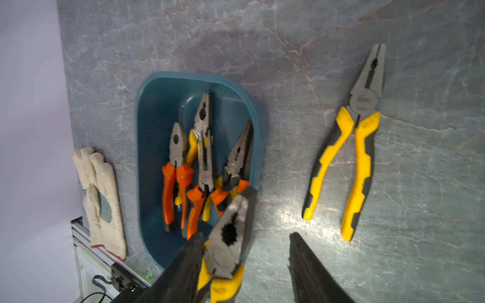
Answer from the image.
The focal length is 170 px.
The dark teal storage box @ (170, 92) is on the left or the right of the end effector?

Left.

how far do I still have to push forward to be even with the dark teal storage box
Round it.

0.16 m.

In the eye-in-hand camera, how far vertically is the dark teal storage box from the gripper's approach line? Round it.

Up by 0.05 m.

